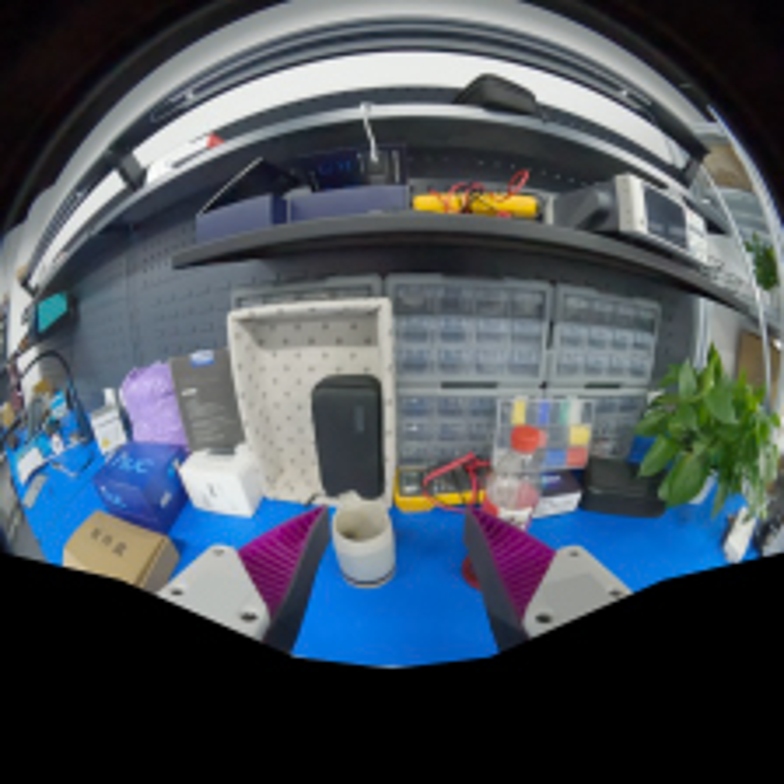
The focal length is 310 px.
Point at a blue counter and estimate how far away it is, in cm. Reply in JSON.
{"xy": [404, 603], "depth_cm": 42.6}
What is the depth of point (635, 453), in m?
0.712
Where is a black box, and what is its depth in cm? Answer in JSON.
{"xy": [348, 435], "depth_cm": 59.7}
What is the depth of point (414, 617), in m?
0.397
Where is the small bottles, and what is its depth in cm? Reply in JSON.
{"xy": [512, 491], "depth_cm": 38.8}
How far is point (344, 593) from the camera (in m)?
0.447
